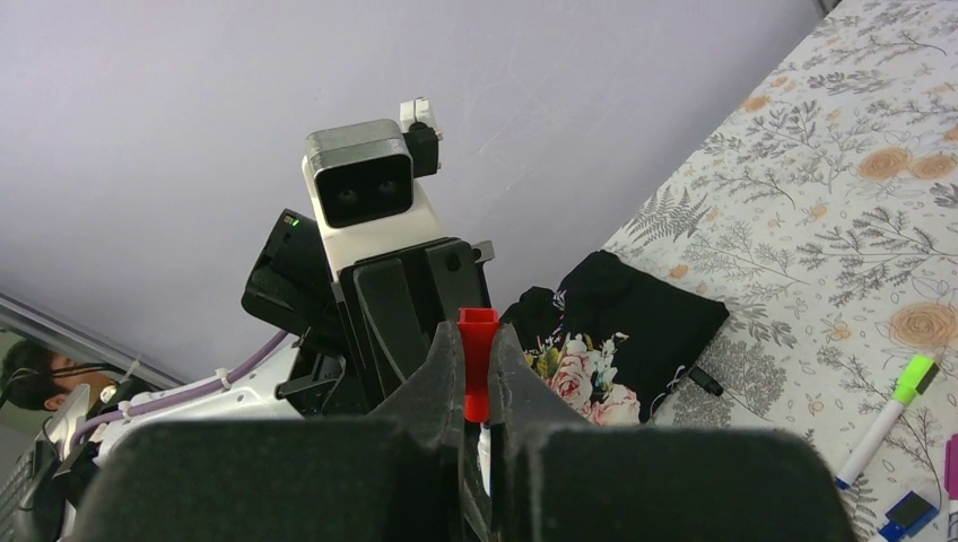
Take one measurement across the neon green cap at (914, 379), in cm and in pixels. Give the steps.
Real size ≈ 3.5 cm
Edge pixels: (899, 400), (930, 358)
Apparent size = √((930 - 899)² + (400 - 358)²) = 52 px
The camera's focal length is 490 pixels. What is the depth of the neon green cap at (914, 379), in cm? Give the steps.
Distance = focal length × real size / apparent size = 490 × 3.5 / 52 = 33.0 cm
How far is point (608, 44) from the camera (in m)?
0.650
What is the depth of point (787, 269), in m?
0.463
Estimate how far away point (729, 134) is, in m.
0.646
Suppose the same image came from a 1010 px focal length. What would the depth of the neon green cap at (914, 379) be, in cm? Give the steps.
Distance = focal length × real size / apparent size = 1010 × 3.5 / 52 = 68.0 cm
